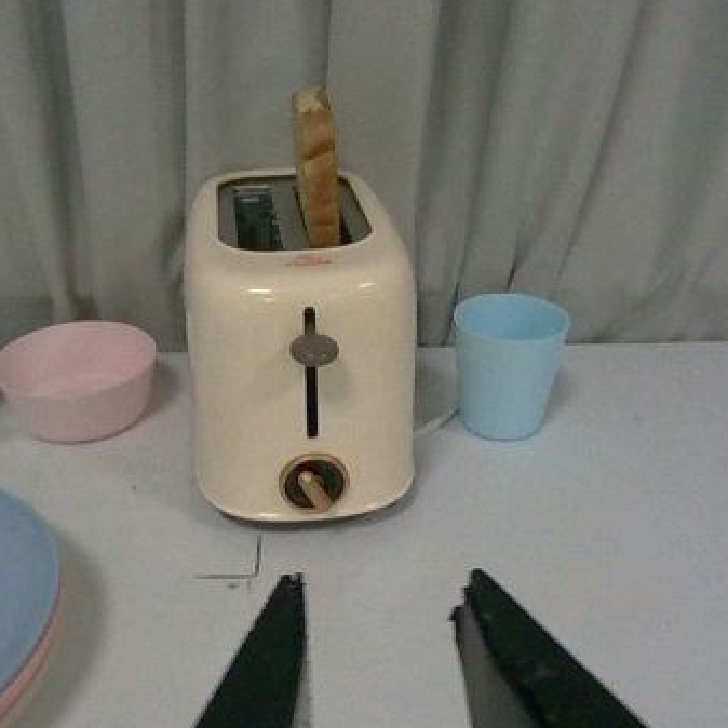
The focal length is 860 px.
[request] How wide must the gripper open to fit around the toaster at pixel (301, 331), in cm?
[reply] 12.4 centimeters.
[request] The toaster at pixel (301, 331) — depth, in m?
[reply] 0.446 meters.
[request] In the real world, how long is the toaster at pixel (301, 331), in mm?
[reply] 186 millimeters.
